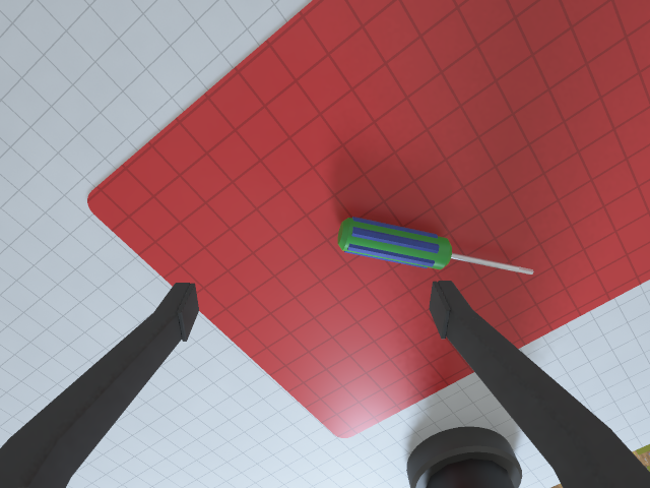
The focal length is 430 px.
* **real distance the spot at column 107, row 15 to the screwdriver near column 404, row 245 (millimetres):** 189
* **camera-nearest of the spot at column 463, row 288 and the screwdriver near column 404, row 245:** screwdriver near column 404, row 245
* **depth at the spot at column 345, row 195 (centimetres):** 25
